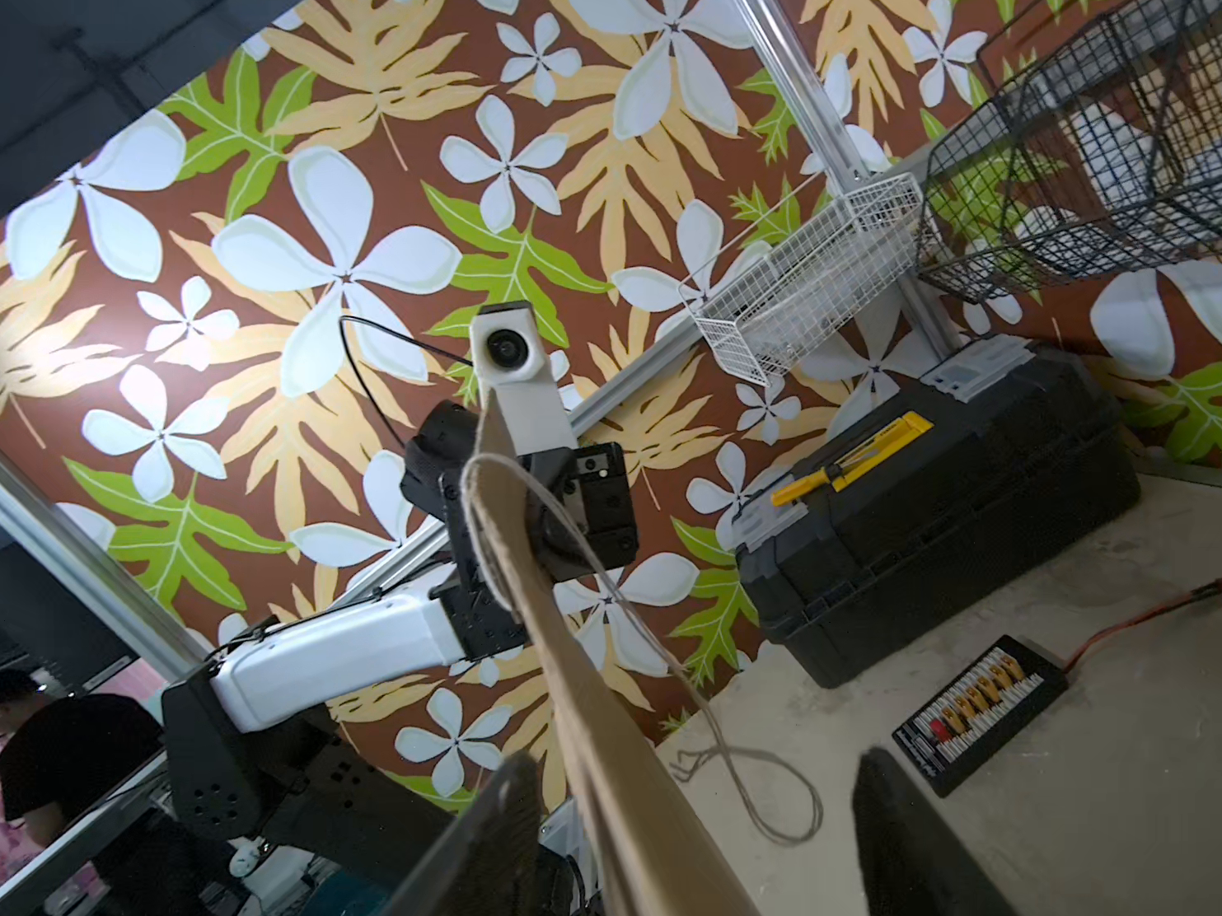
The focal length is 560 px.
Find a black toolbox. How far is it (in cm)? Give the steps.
Pixel: (1017, 474)
Edges: (756, 605), (1106, 393)
Span in the image = sqrt((1106 - 756)**2 + (605 - 393)**2) = 409 px
True span ~ 39.8 cm
Distance = focal length * true span / span in the image = 560 * 39.8 / 409 = 54.5 cm
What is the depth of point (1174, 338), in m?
0.528
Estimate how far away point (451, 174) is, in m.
0.672
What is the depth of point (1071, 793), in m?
0.406
